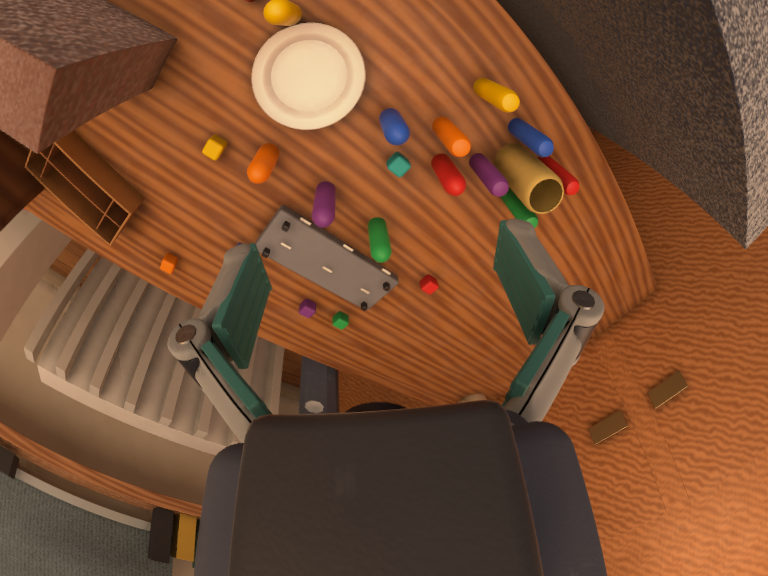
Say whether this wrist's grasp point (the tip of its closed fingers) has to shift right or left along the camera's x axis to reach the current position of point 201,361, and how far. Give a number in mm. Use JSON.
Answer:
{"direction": "left", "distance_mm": 50}

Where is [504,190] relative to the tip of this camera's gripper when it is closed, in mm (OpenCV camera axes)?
(154, -109, 265)

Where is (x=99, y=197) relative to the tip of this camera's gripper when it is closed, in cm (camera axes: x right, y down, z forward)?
(-44.8, -12.9, 25.8)

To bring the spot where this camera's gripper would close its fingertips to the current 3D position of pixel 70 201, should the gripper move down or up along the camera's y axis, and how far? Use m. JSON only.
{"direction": "up", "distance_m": 0.126}

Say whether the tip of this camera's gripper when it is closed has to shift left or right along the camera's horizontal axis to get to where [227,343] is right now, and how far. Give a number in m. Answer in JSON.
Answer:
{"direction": "left", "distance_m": 0.049}

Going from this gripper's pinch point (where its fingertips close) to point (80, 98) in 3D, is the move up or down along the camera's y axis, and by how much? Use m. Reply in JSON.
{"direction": "up", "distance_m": 0.155}

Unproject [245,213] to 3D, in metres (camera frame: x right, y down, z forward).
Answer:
(-0.213, -0.115, 0.488)

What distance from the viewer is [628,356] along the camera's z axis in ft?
2.384

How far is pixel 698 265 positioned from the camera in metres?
0.641

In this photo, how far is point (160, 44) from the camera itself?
0.262 m

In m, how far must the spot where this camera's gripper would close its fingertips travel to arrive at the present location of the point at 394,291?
0.498

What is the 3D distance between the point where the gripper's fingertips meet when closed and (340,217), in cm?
39.5

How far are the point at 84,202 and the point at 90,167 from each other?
0.293ft

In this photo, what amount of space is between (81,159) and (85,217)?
0.103 metres

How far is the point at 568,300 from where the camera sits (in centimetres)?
9.1

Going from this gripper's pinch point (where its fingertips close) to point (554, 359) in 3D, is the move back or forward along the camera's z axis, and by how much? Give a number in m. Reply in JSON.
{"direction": "back", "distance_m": 0.057}

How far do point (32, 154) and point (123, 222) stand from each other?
216 mm

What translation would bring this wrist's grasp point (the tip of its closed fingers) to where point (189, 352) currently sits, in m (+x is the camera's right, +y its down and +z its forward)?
(-0.056, 0.033, -0.047)

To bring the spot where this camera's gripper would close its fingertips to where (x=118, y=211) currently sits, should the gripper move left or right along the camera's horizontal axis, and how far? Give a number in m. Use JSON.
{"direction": "left", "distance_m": 0.425}

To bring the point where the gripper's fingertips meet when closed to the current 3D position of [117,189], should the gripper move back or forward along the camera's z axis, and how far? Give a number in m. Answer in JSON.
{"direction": "forward", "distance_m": 0.254}
